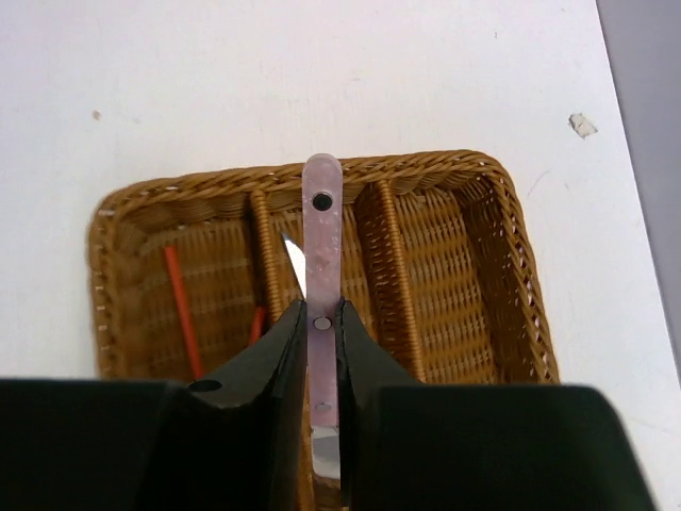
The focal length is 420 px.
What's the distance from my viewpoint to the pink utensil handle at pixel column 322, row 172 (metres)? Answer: Looks like 0.119 metres.
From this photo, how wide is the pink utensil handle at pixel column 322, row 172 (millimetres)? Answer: Maybe 11 millimetres.
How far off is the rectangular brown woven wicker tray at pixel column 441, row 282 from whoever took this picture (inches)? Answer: 13.6 inches or so.
